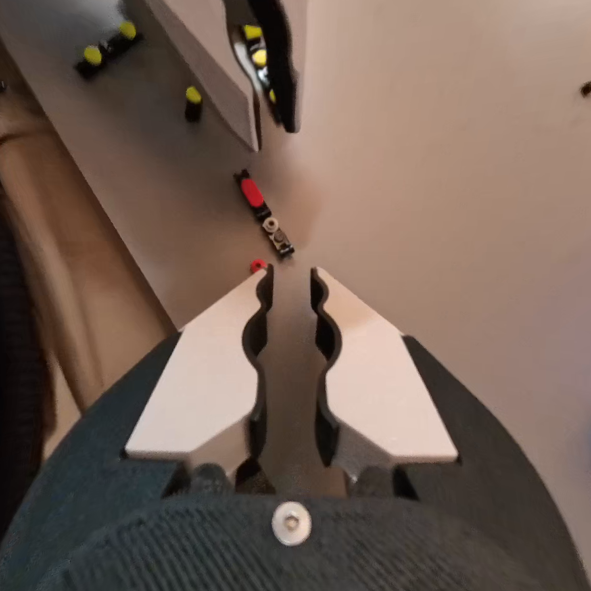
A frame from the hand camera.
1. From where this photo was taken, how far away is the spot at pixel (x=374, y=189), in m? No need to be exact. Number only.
0.19
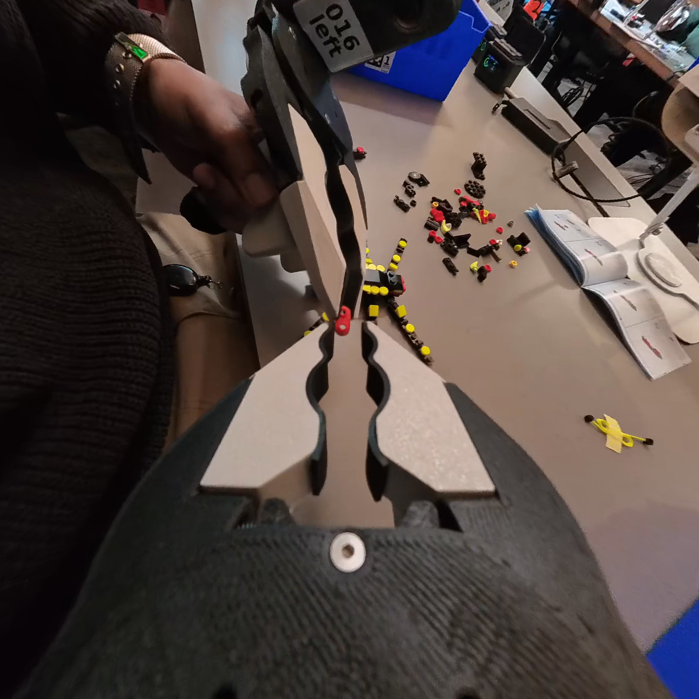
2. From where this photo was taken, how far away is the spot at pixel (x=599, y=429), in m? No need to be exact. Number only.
0.28
